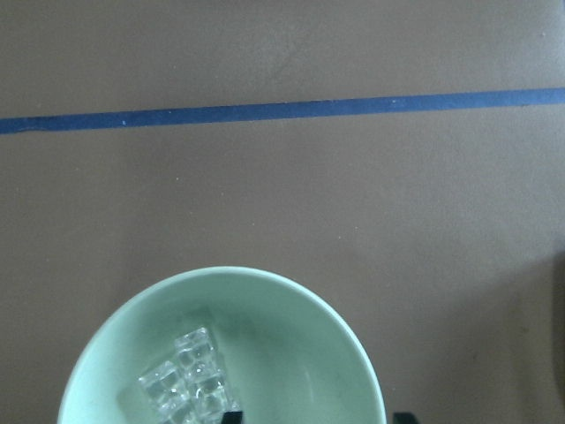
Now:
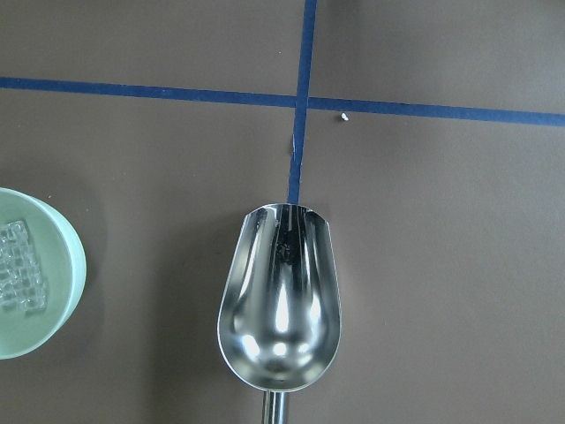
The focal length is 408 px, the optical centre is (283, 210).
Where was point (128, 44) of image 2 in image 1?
[331, 47]
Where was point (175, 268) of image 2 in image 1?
[463, 363]
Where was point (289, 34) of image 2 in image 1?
[547, 13]
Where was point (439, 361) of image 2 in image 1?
out of view
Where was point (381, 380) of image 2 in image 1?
out of view
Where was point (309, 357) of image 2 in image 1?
out of view
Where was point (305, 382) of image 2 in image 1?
out of view
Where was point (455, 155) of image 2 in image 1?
out of view
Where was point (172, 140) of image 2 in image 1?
[420, 169]
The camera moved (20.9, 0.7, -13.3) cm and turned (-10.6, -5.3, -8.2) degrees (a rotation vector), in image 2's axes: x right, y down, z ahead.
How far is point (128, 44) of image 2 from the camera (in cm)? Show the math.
Match in image 1: (331, 47)
Lens distortion: small
Without the rotation = (331, 47) rotated by (10.6, 5.3, 8.2) degrees = (408, -40)
Parallax in x = 408 - 128 = 280 px
Pixels from centre = 408 - 283 = 125 px
Depth = (focal length · move right - pixels from centre · move ahead) / parallax = (408 · 20.9 - 125 · (-13.3)) / 280 = (8527.2 - (-1662.5)) / 280 = 10189.7 / 280 = 36.4 cm
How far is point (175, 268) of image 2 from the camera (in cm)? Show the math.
Match in image 1: (463, 363)
Lens distortion: small
Without the rotation = (463, 363) rotated by (10.6, 5.3, 8.2) degrees = (480, 312)
Parallax in x = 480 - 175 = 305 px
Pixels from centre = 480 - 283 = 197 px
Depth = (focal length · move right - pixels from centre · move ahead) / parallax = (408 · 20.9 - 197 · (-13.3)) / 305 = (8527.2 - (-2620.1)) / 305 = 11147.3 / 305 = 36.5 cm
